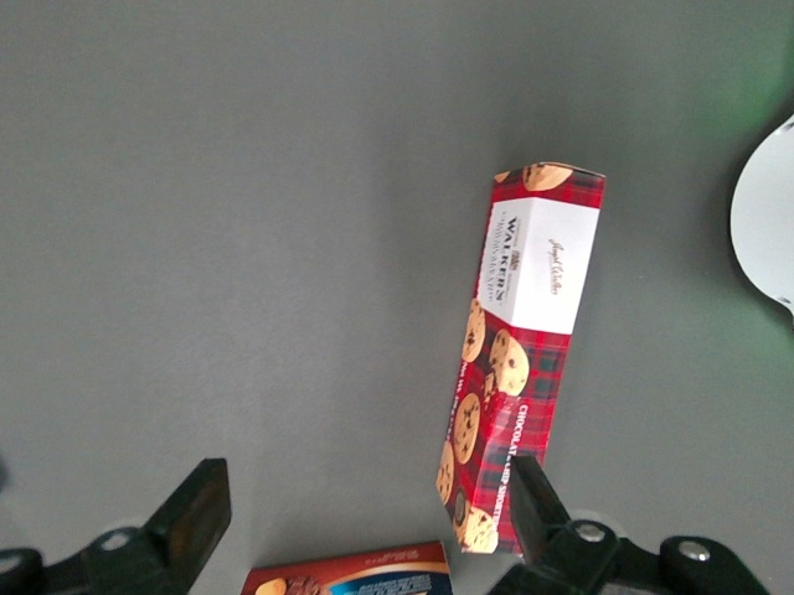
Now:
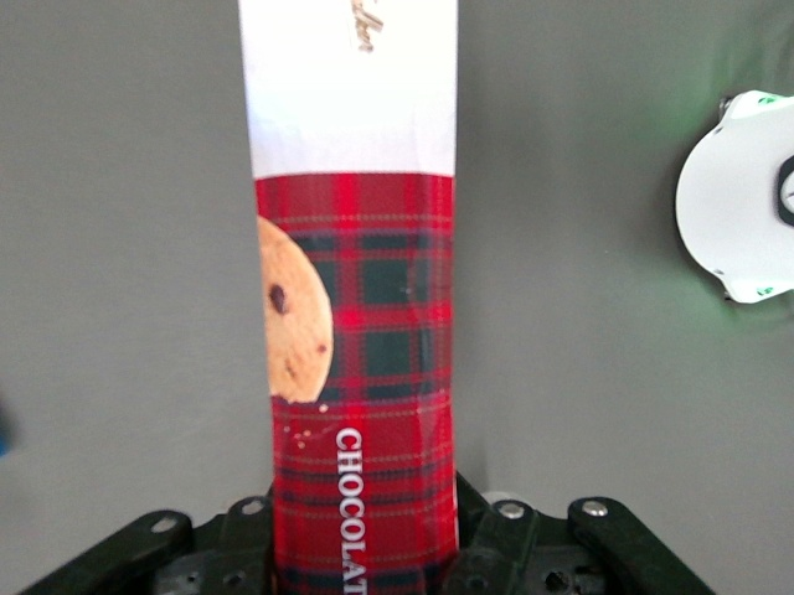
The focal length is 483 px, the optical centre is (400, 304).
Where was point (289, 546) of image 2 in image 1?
on the gripper
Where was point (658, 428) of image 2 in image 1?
[707, 467]
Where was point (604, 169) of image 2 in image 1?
[642, 179]
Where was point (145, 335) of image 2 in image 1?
[151, 375]
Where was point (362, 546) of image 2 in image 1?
moved
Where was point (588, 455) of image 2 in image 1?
[622, 495]
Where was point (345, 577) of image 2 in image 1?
moved
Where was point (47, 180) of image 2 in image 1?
[49, 228]
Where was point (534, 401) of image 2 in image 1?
[558, 437]
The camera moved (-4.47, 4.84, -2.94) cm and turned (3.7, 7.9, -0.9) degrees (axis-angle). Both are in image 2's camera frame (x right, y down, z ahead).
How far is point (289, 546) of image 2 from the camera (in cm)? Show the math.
In image 1: it moves with the camera, so can't triangulate
Depth by eye ~ 9.2 cm
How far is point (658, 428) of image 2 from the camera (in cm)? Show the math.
In image 1: (707, 467)
Lens distortion: small
Without the rotation = (707, 467) rotated by (-3.7, -7.9, 0.9) degrees = (624, 493)
Disparity in y = 493 - 428 = 65 px
Pixels from centre = 493 - 304 = 189 px
Depth = (focal length * move down - pixels from centre * move ahead) / disparity = (483 * 4.84 - 189 * (-2.94)) / 65 = (2337.72 - (-555.66)) / 65 = 2893.38 / 65 = 44.5 cm
